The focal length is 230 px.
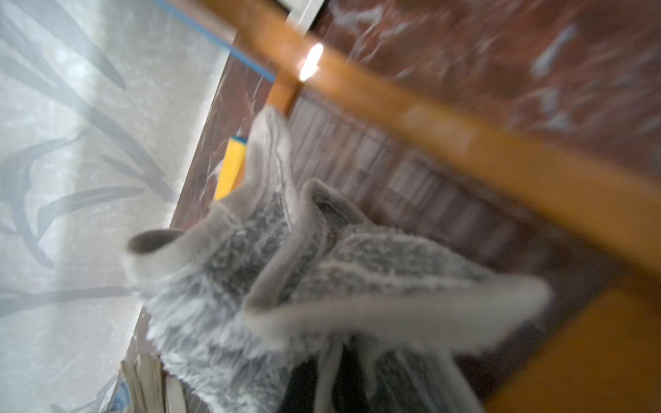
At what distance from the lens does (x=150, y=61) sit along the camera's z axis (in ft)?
0.944

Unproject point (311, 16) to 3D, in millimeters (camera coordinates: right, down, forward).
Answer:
(-8, -124, 160)

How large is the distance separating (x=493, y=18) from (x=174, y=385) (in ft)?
1.025

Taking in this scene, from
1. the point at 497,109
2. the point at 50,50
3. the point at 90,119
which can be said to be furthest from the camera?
the point at 90,119

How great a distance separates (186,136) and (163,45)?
0.348ft

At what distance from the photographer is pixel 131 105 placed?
30.2 centimetres

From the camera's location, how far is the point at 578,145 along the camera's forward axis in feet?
0.228

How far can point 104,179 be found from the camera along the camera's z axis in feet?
1.074

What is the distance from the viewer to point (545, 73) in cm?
7.7

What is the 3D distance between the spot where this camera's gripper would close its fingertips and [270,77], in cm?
20.3

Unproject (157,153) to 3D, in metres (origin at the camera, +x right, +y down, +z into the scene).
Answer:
(-0.244, -0.075, 0.342)

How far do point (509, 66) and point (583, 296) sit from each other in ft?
0.243

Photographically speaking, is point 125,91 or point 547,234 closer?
point 547,234

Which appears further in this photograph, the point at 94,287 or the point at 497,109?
the point at 94,287

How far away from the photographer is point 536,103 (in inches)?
3.07

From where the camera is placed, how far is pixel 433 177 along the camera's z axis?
0.319ft

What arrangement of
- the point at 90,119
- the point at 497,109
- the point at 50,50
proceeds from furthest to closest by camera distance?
1. the point at 90,119
2. the point at 50,50
3. the point at 497,109

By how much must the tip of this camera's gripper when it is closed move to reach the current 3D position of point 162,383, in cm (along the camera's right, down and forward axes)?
(-14.5, 9.6, 11.2)

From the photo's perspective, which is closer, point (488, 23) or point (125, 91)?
point (488, 23)

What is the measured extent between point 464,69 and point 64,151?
0.435 meters

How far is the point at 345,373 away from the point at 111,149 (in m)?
0.402

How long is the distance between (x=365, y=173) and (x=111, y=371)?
71.3 centimetres

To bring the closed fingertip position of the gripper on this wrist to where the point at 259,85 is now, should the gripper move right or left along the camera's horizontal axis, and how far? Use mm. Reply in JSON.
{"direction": "left", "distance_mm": 62}

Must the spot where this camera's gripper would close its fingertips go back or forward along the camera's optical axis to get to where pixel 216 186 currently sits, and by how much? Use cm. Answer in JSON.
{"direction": "forward", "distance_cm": 17.0}

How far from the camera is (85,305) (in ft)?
1.341

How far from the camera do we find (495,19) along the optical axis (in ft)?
0.295

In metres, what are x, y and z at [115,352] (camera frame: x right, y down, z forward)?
(-0.439, 0.284, 0.487)
